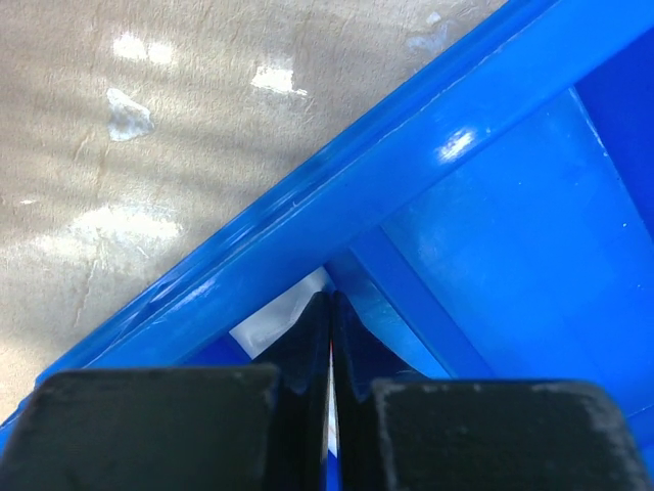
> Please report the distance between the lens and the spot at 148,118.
13.9 cm
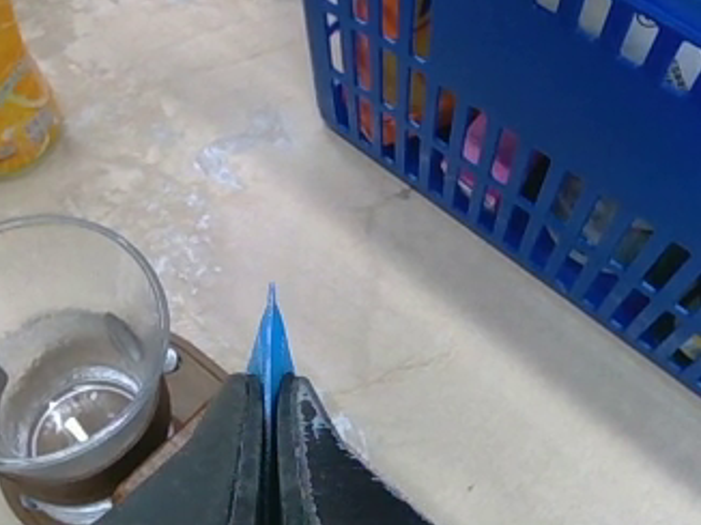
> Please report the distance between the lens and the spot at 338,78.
40.7 cm
